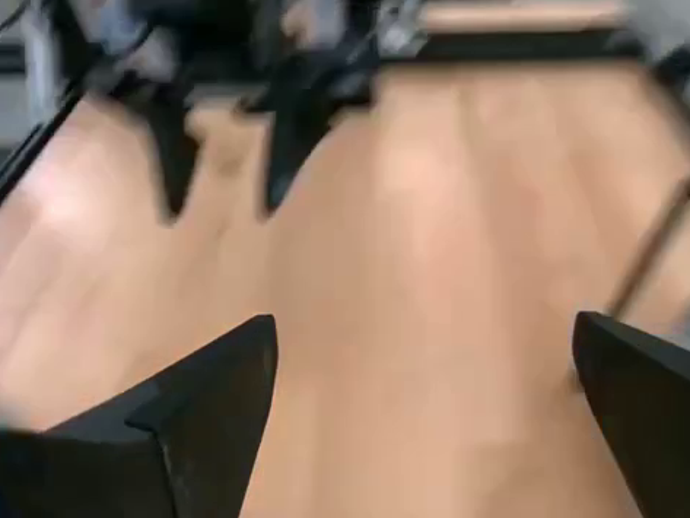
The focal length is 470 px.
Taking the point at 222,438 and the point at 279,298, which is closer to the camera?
the point at 222,438

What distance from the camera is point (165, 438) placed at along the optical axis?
63 millimetres

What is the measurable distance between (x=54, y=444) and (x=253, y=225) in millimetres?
405

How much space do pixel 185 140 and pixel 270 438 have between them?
200mm

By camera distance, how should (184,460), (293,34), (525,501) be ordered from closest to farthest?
(184,460)
(525,501)
(293,34)

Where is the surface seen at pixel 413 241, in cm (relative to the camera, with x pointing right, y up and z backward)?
(6.1, 1.6, -41.6)

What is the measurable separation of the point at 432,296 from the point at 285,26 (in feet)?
0.722

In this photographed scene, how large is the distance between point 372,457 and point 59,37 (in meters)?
0.595

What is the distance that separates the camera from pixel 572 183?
447 millimetres

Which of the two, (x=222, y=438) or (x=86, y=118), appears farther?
(x=86, y=118)

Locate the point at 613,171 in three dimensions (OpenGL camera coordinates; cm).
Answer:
(26.9, 8.8, -45.3)

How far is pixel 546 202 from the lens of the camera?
0.434 meters

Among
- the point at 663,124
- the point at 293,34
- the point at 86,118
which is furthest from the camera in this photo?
the point at 86,118

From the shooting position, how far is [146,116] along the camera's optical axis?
0.984ft

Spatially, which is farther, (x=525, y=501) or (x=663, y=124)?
(x=663, y=124)

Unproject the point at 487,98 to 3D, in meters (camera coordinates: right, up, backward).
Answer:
(0.171, 0.192, -0.551)

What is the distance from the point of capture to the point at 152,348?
1.207ft

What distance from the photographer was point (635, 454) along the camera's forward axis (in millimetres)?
82

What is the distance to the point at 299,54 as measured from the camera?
11.83 inches

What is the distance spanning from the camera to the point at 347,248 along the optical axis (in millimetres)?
416

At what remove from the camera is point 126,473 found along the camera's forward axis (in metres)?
0.055

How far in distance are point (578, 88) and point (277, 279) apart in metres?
0.434

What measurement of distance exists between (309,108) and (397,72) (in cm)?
36.8
